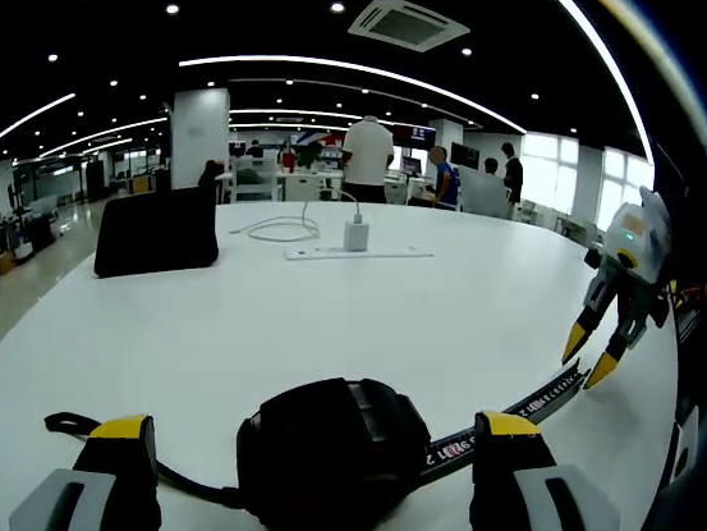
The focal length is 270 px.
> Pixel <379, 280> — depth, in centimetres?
about 39.5 centimetres
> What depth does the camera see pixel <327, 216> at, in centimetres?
about 77.6 centimetres
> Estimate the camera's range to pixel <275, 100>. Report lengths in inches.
about 203.6 inches
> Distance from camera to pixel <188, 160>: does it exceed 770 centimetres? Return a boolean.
false
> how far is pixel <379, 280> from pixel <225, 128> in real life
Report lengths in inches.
about 220.1 inches
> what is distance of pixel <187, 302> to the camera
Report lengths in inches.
about 11.2 inches
